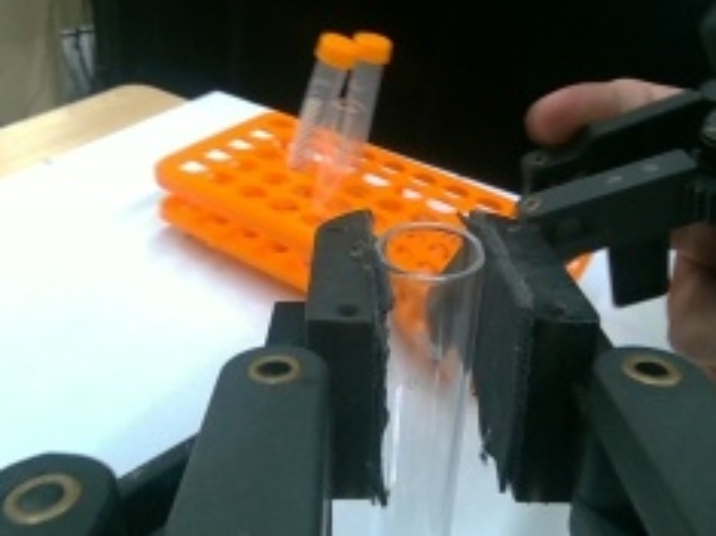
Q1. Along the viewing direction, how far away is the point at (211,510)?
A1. 5.3 centimeters.

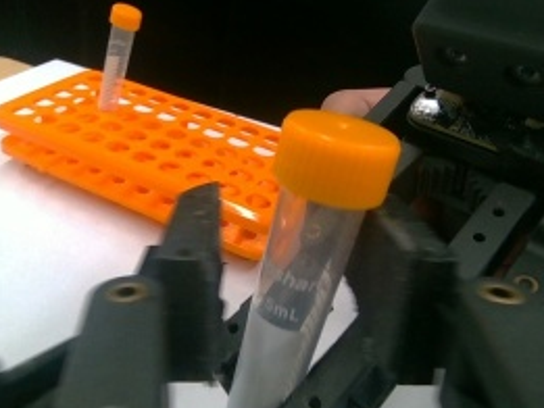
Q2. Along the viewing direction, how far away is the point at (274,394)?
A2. 9.8 centimeters.

